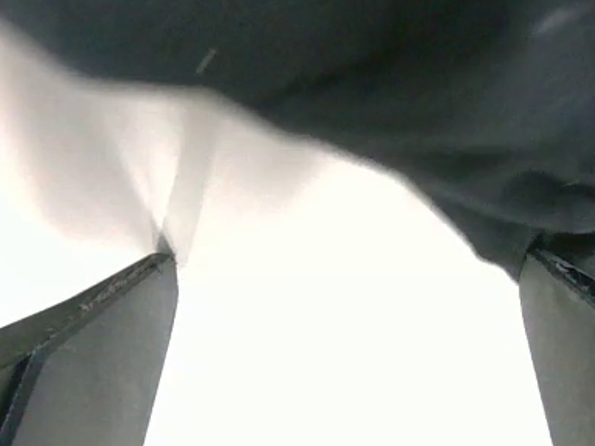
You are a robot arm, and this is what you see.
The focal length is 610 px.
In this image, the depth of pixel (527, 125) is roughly 10.4 cm.
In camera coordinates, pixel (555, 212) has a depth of 11.7 cm.
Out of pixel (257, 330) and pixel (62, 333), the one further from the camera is pixel (257, 330).
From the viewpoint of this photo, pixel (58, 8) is 10.1 cm away.
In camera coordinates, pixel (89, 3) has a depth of 9.9 cm.
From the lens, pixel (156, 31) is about 10.1 cm away.
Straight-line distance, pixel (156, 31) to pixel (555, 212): 8.2 cm.
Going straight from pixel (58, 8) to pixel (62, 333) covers 5.3 cm.
